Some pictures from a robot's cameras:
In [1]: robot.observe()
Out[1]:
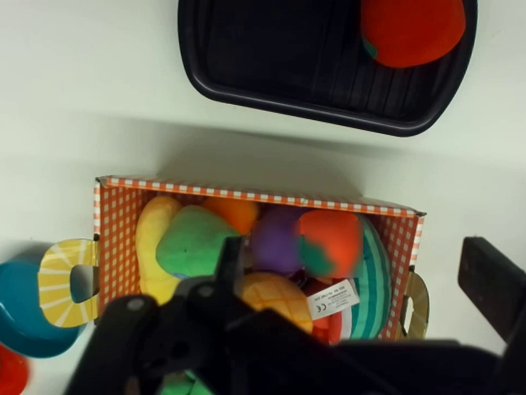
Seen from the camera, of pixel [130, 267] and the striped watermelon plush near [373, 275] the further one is pixel [130, 267].
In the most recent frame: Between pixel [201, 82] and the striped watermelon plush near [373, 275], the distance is 227 mm.
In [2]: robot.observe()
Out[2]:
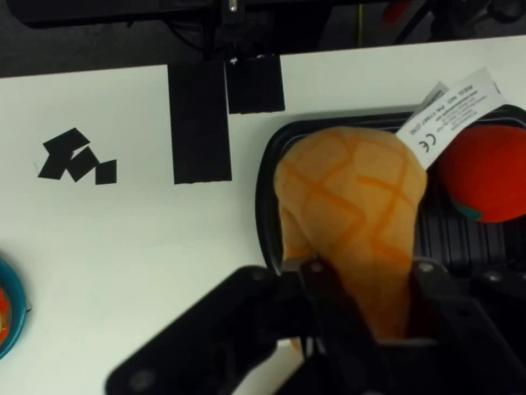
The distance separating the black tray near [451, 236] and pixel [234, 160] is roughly 207 mm.
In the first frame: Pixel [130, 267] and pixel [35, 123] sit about 178 mm from each other.
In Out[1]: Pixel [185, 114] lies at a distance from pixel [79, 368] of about 343 mm.
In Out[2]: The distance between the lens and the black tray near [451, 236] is 359 mm.
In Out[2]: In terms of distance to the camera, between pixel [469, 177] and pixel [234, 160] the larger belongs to pixel [234, 160].
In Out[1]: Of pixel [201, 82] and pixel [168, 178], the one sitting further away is pixel [168, 178].
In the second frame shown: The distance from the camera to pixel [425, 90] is 363 mm.
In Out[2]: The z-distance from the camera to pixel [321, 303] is 100 mm.
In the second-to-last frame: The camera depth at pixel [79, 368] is 87 mm.
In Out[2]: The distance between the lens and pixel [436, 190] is 360 mm.
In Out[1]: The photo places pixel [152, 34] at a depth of 384 mm.
